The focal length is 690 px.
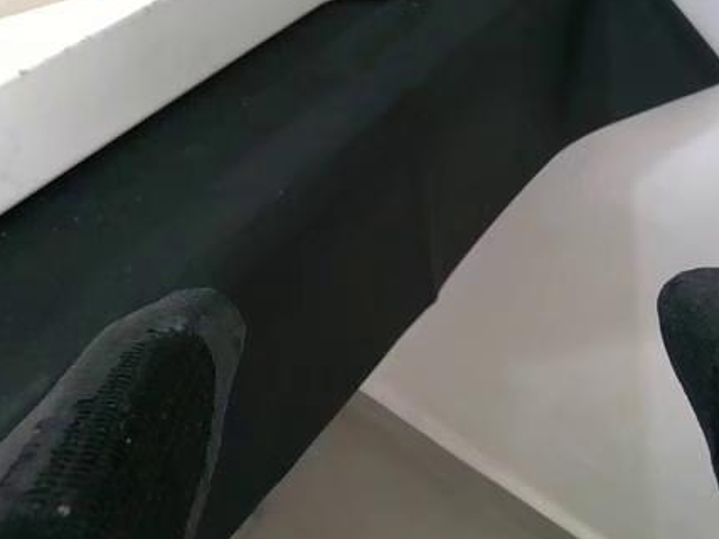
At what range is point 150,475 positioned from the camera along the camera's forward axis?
0.238 ft

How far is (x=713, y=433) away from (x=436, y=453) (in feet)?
2.73

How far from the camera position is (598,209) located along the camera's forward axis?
478 millimetres

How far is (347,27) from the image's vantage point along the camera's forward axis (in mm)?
277

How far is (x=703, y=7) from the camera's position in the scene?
13.69 inches

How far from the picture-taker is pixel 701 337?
86mm

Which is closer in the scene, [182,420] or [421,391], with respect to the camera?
[182,420]

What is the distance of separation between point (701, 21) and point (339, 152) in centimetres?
24.4

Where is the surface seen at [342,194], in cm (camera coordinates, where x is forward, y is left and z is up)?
(24.4, 0.6, 2.7)

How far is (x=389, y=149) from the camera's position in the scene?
0.851 feet

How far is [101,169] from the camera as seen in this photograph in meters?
0.22

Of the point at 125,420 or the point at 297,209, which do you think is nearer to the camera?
the point at 125,420

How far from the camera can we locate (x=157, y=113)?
0.24m

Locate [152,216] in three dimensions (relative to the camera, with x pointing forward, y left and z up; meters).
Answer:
(0.211, 0.062, 0.016)

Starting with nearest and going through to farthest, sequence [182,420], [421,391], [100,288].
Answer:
[182,420] < [100,288] < [421,391]

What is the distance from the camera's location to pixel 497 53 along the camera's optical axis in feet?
1.00

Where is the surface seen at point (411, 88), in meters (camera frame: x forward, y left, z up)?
(0.260, -0.020, 0.070)

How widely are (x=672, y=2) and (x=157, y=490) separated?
38.0 centimetres

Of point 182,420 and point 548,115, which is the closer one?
point 182,420

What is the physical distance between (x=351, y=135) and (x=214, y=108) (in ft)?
0.16

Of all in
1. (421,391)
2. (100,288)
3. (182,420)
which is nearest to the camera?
(182,420)

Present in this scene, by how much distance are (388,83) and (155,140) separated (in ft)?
0.29

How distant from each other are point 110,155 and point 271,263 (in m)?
0.06
